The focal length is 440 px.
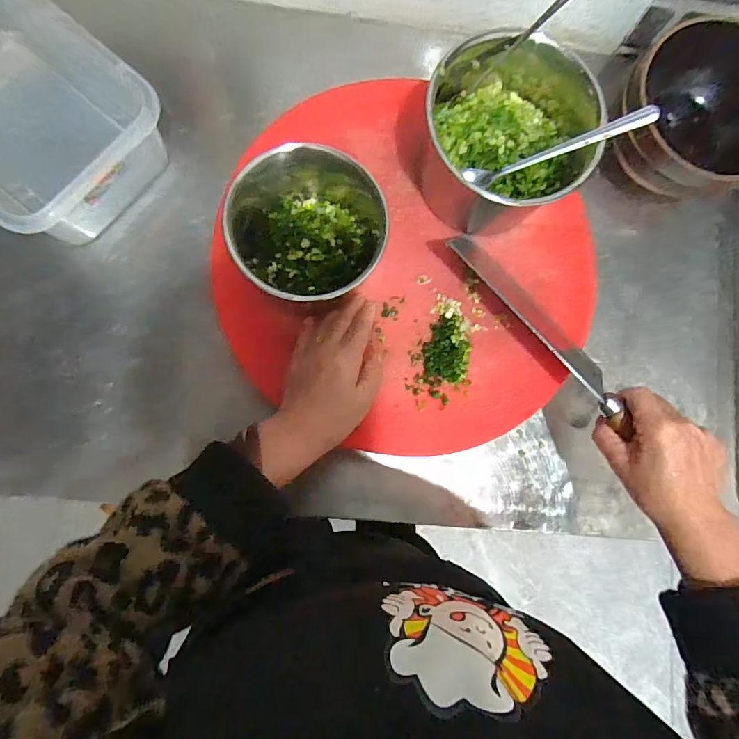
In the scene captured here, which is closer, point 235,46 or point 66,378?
point 66,378

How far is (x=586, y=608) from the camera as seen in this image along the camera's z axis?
123.1 cm

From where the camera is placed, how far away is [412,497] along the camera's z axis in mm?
488

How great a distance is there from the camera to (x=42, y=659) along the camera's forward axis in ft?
0.75

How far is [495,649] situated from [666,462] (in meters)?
0.23

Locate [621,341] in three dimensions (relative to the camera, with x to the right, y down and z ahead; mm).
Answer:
(301, -34, 529)

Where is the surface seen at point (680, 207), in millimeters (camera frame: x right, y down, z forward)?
(384, -200, 545)

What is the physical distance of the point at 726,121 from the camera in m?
0.52

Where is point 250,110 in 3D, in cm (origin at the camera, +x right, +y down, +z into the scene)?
(-17.7, -38.4, 65.5)

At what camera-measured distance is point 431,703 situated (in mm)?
188

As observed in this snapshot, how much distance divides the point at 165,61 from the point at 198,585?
657 mm

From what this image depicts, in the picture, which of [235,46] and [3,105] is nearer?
[3,105]

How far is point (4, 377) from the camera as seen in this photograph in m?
0.46

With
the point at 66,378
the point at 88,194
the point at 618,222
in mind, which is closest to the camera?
the point at 88,194

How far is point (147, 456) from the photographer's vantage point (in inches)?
18.82

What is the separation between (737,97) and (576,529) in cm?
52.2

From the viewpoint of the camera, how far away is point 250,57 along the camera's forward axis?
2.008 ft

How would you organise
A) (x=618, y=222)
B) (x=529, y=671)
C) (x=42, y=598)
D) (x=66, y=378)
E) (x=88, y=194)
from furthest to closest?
(x=618, y=222), (x=66, y=378), (x=88, y=194), (x=42, y=598), (x=529, y=671)

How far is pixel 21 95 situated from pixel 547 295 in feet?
2.04

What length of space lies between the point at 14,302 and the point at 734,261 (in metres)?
0.85

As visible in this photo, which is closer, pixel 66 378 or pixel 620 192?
pixel 66 378

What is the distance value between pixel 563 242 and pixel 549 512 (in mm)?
298

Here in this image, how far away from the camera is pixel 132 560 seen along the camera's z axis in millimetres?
285
